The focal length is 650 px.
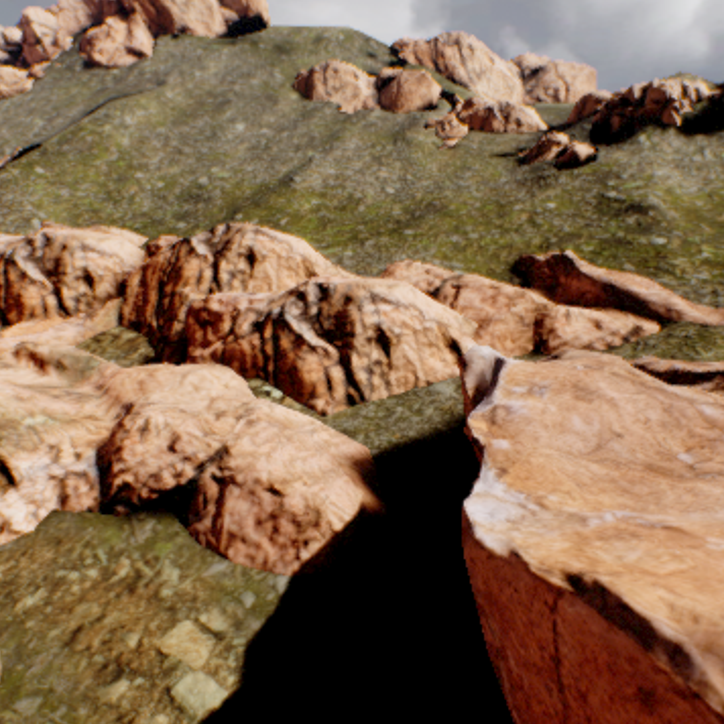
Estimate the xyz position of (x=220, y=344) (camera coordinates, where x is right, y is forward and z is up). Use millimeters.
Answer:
(-8907, 42396, 990)

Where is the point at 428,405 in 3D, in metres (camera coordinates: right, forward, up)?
(3.94, 37.44, -2.61)

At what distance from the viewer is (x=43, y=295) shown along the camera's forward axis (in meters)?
56.6

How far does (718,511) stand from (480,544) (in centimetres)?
683

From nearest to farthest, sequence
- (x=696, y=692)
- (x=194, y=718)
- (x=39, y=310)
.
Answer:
(x=696, y=692) < (x=194, y=718) < (x=39, y=310)

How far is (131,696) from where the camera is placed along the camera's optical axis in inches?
859

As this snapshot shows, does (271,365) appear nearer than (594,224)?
Yes

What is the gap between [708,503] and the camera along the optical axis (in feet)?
56.5

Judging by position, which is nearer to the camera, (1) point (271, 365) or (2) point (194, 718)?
(2) point (194, 718)

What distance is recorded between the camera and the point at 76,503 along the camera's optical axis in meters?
31.9

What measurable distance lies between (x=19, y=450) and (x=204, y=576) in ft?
42.9

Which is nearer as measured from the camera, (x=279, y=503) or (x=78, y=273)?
(x=279, y=503)

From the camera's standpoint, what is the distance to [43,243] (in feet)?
193

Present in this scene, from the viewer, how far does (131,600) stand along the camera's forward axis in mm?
26171

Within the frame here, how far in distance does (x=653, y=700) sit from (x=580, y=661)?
1.71 metres

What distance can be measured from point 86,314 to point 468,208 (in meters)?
38.8

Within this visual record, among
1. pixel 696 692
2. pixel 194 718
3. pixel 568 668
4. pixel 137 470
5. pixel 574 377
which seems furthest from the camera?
pixel 137 470

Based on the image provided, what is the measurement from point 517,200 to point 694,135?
2160 cm

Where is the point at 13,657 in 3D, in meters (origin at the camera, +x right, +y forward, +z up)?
(-12.90, 24.20, -11.06)

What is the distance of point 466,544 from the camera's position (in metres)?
15.6

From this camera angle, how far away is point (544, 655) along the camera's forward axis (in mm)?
12498

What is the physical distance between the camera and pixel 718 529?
47.8 ft

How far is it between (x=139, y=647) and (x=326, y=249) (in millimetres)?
46502
